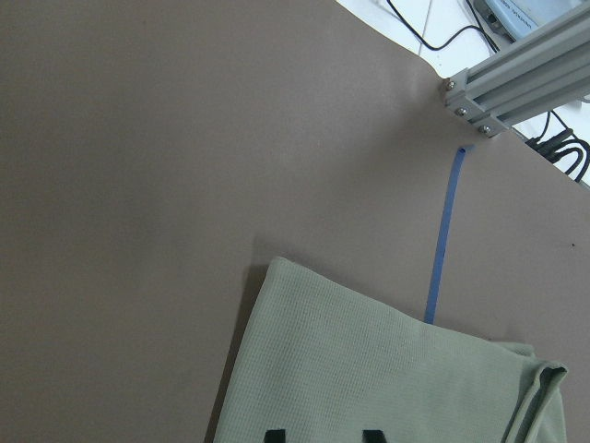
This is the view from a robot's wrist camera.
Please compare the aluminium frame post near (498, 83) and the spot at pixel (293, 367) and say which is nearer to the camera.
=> The spot at pixel (293, 367) is nearer the lens.
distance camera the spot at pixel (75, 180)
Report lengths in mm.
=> Close to 236 mm.
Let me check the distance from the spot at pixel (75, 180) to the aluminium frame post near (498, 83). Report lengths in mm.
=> Straight line: 323 mm.
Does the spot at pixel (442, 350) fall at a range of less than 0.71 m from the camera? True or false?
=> true
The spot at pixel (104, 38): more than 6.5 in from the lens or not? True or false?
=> true
